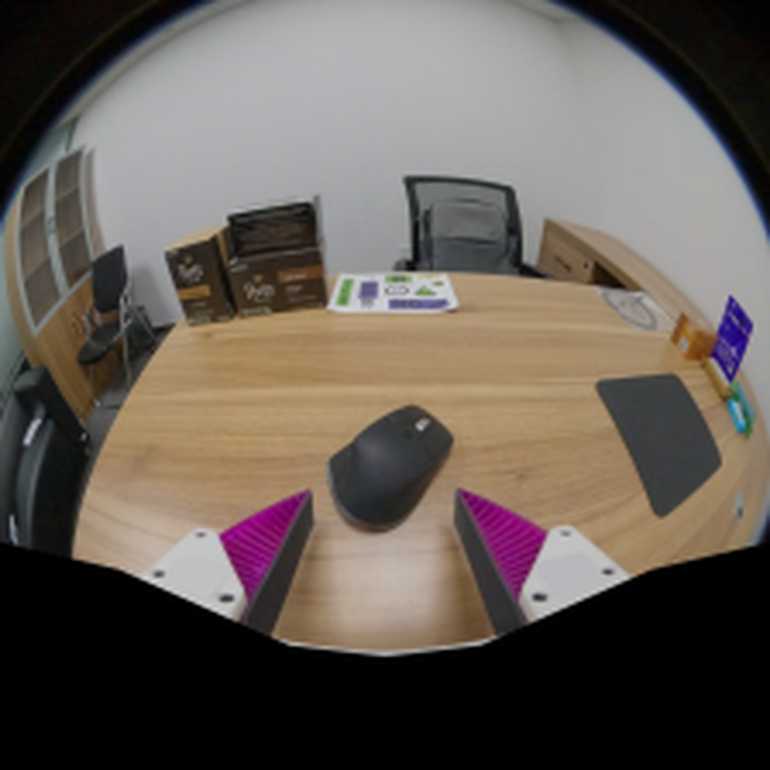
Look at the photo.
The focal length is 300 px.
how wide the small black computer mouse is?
A grasp on the small black computer mouse requires a jaw opening of about 7 cm.
